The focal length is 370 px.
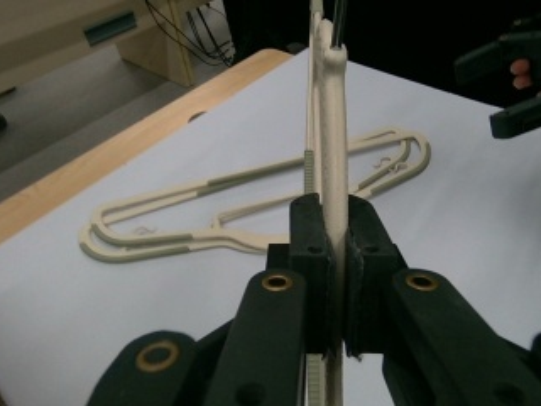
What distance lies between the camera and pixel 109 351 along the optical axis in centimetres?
32.3

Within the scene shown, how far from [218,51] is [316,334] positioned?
1.976m

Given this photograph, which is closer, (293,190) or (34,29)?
(293,190)

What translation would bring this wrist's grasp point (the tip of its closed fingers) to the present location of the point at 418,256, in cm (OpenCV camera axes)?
(13.1, 4.5, 24.3)

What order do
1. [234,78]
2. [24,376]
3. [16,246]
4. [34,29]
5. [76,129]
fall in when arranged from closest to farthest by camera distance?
[24,376], [16,246], [234,78], [34,29], [76,129]

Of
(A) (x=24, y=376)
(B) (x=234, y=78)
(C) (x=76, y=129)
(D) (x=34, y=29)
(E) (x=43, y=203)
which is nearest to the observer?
(A) (x=24, y=376)

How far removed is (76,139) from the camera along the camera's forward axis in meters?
1.570

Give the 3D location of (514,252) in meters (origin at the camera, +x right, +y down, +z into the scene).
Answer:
(0.241, 0.049, 0.347)

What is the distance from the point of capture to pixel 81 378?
309mm

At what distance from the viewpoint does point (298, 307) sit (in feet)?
0.216

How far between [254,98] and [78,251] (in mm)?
324

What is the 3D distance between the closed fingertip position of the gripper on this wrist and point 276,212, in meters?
0.299

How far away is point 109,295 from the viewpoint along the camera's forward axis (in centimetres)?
36.0

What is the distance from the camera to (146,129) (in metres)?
0.572

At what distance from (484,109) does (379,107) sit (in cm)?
14.7

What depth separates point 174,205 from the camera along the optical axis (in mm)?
433

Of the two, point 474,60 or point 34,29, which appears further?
point 34,29

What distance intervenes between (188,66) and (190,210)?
149.0 cm

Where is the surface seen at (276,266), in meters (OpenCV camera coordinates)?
(0.002, 0.015, 0.087)

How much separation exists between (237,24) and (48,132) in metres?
0.935

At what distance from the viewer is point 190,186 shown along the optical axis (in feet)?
1.437

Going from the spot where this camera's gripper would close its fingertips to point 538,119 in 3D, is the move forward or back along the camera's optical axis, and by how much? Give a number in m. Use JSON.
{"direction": "forward", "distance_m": 0.139}

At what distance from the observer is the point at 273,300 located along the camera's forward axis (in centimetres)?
6.8

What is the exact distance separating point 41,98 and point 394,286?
7.027ft

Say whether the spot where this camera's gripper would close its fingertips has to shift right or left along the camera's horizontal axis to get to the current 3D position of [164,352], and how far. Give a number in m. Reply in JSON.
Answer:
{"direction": "left", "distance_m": 0.032}

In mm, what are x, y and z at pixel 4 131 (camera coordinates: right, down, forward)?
(-1162, -315, 1656)

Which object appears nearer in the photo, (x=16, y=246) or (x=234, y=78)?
(x=16, y=246)
